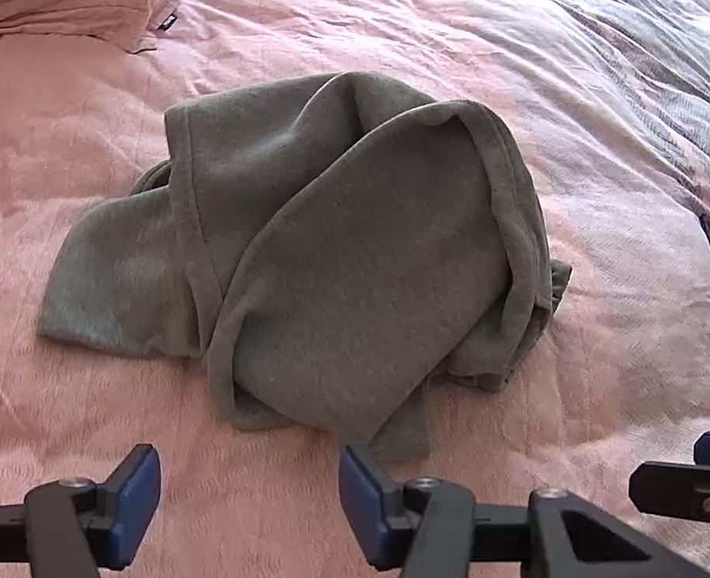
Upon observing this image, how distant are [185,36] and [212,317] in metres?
0.471

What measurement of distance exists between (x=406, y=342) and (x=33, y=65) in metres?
0.585

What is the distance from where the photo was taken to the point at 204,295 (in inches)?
16.47

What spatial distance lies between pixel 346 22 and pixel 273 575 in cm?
68.9

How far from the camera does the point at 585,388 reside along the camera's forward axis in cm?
46.3

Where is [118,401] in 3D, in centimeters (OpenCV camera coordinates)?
(-17.3, 8.3, 40.1)

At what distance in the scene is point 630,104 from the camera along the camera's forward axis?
0.758 meters

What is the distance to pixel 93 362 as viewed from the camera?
415mm

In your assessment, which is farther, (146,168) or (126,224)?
(146,168)

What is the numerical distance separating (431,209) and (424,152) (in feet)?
0.132

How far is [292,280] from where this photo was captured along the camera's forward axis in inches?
16.39

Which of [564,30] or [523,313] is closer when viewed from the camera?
[523,313]

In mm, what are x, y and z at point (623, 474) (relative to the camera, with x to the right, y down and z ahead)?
(220, 142, 417)

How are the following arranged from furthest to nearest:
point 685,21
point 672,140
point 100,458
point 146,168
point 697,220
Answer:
point 685,21 > point 672,140 > point 697,220 > point 146,168 > point 100,458

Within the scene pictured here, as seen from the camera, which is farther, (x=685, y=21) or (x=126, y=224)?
(x=685, y=21)

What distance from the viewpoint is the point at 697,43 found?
93.3 centimetres

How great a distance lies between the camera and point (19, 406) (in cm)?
38.0

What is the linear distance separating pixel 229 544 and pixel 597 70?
0.799m

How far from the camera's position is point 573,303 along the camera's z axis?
51.8 cm

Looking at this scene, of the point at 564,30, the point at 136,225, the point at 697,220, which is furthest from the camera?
the point at 564,30

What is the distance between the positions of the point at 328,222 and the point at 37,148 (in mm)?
363

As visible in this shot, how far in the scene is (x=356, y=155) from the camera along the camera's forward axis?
15.65 inches

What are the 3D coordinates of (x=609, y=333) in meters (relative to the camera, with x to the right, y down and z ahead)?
(0.236, 0.037, 0.500)
